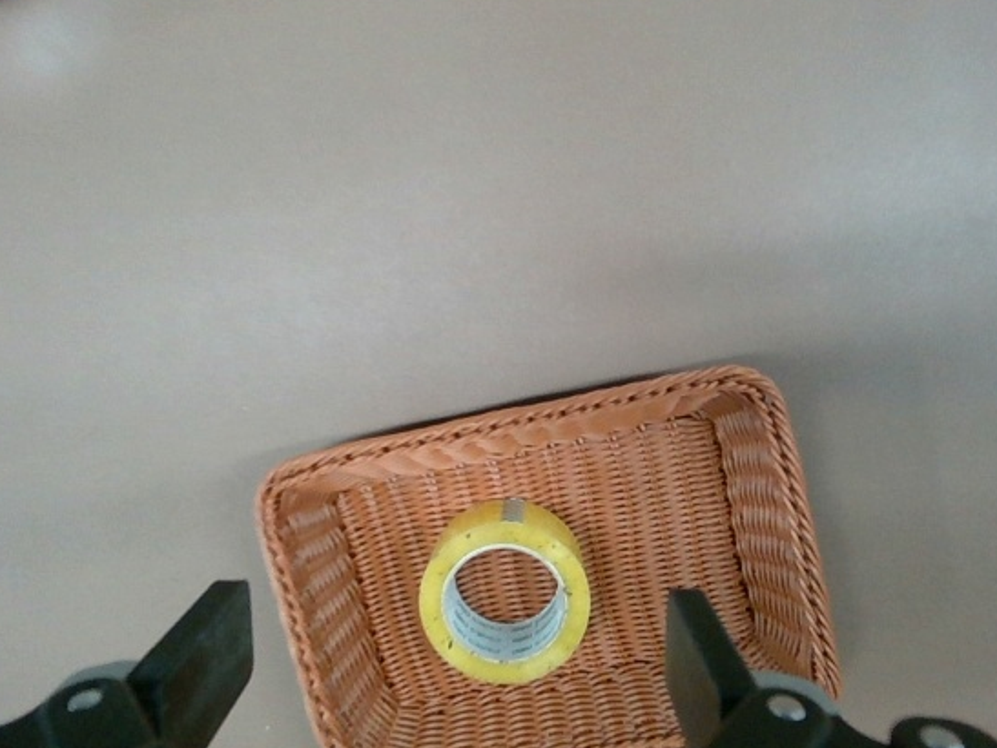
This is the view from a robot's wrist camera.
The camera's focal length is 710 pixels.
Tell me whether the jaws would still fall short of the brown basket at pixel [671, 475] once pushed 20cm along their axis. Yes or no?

yes

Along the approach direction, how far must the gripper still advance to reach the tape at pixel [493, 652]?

30cm

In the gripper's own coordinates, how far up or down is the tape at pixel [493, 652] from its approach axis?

16cm down

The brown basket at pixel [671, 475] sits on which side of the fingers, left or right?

right

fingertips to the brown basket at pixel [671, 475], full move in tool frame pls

13cm right; 5cm down; 33cm forward

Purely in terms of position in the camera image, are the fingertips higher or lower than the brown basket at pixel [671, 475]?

lower

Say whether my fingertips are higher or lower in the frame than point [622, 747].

higher

